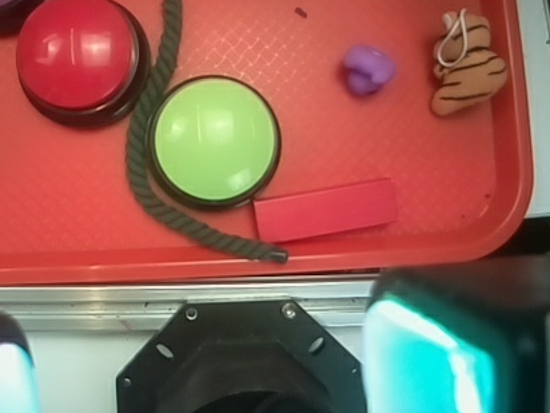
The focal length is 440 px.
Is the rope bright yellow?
No, it's dark green.
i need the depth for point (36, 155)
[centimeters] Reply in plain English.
It's roughly 26.8 cm from the lens.
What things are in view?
A red tray holds round buttons, a dark rope, a red block, a small purple object and a brown striped toy, with black gripper parts below.
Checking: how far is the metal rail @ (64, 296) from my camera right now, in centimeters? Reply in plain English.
Looks like 27.0 cm.
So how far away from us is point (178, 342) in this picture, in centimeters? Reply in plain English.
Looks like 26.3 cm.
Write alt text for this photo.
Robot wrist view of a red tray with assorted small objects on it, above a metal rail.
